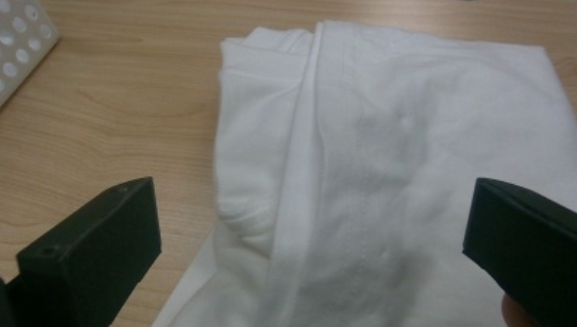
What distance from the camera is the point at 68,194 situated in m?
0.179

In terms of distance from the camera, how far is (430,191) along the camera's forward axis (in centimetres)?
13.0

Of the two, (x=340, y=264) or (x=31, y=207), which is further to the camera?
(x=31, y=207)

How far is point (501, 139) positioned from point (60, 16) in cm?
34.0

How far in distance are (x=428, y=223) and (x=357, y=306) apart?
0.045 meters

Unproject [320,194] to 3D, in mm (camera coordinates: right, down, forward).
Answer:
(11, 11, 108)

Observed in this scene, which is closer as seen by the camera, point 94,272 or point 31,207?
point 94,272

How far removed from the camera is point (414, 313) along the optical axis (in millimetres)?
109

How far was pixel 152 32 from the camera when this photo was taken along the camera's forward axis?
0.251 metres

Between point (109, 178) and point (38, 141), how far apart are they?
0.064 metres

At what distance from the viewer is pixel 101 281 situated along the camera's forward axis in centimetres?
6.3

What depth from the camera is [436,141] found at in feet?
0.456

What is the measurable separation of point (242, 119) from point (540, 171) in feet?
0.421

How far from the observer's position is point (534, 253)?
0.067m

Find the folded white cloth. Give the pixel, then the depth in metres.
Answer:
(383, 172), 0.124 metres

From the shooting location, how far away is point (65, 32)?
0.257 m

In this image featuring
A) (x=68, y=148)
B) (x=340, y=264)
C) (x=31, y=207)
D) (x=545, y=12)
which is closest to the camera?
(x=340, y=264)

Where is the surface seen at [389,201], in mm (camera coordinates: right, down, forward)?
(38, 15, 120)
